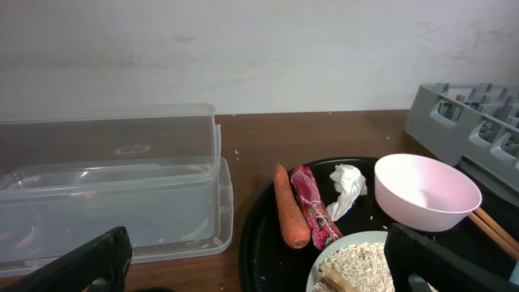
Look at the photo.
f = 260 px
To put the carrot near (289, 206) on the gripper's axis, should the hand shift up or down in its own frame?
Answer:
down
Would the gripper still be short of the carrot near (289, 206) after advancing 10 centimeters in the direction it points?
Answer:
Yes
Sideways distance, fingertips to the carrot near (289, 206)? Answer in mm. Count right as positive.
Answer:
35
